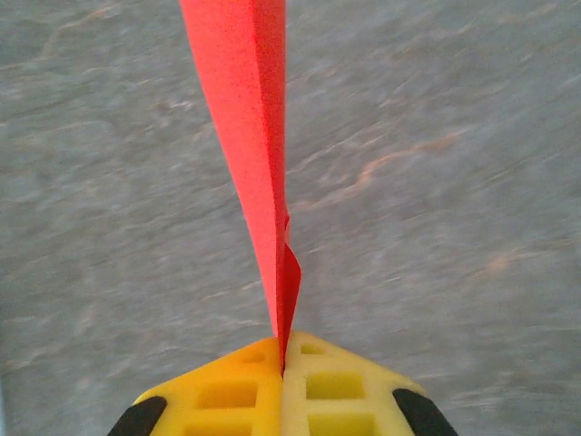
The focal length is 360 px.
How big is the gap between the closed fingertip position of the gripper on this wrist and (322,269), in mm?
170

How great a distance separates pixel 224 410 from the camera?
0.059 meters

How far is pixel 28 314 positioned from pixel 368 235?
26.7 cm

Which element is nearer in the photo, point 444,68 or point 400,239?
point 400,239

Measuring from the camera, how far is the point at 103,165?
0.991 ft

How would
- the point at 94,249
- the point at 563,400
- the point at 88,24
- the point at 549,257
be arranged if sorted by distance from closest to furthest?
1. the point at 563,400
2. the point at 549,257
3. the point at 94,249
4. the point at 88,24

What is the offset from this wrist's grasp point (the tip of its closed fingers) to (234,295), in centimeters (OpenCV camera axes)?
(-3.9, 2.2, 16.9)

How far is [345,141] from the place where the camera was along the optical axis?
287mm

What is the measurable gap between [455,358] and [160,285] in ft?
0.707

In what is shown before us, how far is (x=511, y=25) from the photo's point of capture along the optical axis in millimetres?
300

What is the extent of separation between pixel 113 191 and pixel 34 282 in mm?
94

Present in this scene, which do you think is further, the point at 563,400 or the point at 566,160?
the point at 566,160

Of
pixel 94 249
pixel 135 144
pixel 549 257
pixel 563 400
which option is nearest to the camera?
pixel 563 400

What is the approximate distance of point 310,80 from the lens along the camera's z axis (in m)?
0.304

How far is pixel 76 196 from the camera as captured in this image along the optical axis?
0.974ft

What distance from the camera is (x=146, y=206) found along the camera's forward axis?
0.288 m

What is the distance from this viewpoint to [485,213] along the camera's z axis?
0.261 m

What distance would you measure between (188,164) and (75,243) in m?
0.110

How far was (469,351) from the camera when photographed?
23.8 centimetres

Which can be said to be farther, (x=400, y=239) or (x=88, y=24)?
(x=88, y=24)

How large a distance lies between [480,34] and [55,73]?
385 millimetres

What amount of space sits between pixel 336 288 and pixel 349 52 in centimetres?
20.2

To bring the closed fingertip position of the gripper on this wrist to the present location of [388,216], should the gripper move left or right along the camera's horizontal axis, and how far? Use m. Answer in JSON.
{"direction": "right", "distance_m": 0.076}

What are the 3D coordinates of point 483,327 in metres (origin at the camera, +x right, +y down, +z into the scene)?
(0.134, 0.074, 0.241)

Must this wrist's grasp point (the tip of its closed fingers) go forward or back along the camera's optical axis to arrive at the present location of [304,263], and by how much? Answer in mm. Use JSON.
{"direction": "forward", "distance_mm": 169}

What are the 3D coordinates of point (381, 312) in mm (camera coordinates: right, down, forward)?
(67, 65, 250)

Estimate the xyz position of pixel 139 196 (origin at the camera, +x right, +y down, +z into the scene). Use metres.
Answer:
(-0.120, -0.018, 0.291)
